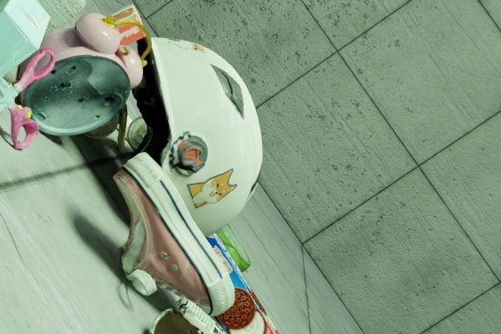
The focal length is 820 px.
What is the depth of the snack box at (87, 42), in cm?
95.8
